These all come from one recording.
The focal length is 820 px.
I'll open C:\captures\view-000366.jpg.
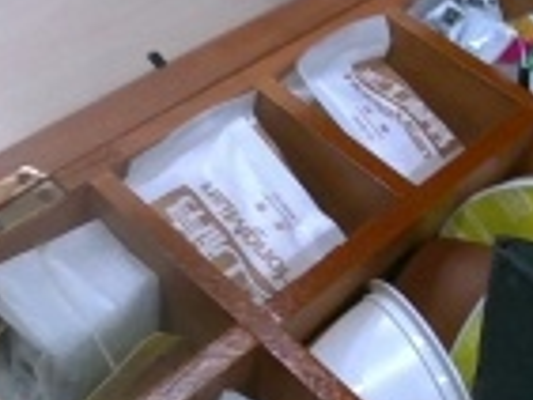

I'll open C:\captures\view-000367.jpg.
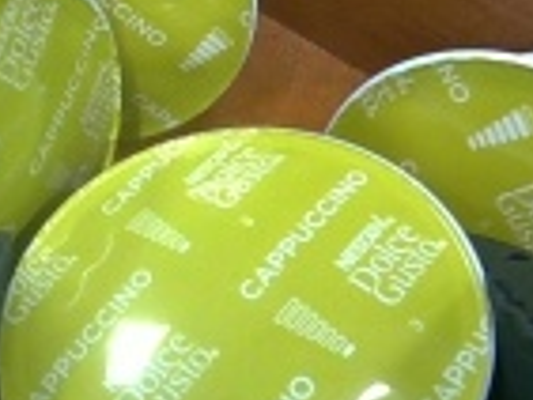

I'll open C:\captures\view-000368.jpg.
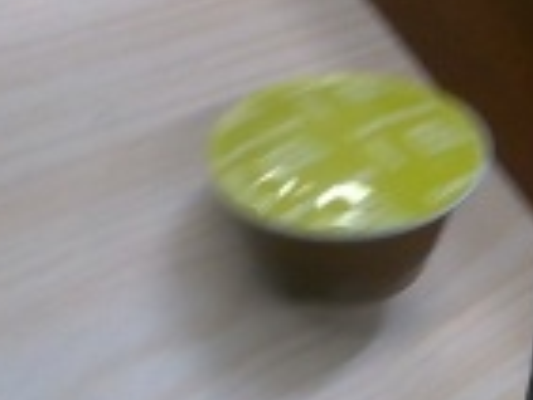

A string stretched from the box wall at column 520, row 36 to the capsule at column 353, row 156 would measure 2.4 inches.
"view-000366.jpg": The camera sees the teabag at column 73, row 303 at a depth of 7.5 inches.
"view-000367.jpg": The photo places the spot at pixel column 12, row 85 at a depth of 3.5 inches.
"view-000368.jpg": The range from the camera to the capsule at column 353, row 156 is 6.4 inches.
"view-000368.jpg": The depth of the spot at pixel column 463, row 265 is 7.9 inches.
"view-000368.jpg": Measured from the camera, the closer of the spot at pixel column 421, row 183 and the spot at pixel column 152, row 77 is the spot at pixel column 421, row 183.
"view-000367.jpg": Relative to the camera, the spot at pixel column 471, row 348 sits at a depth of 3.0 inches.
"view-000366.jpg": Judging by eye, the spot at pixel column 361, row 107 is 10.2 inches from the camera.
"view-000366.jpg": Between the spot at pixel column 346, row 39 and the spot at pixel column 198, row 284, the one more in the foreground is the spot at pixel column 198, row 284.
